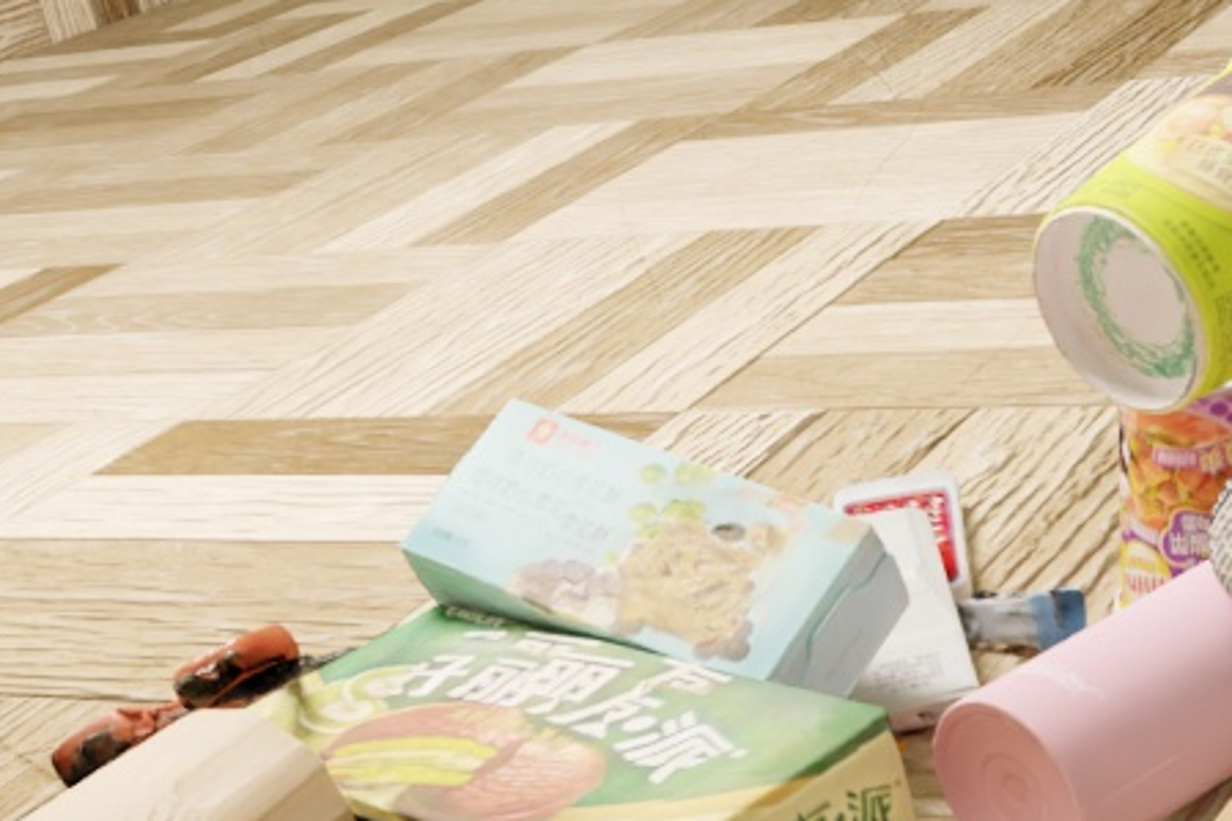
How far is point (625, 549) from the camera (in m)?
0.867
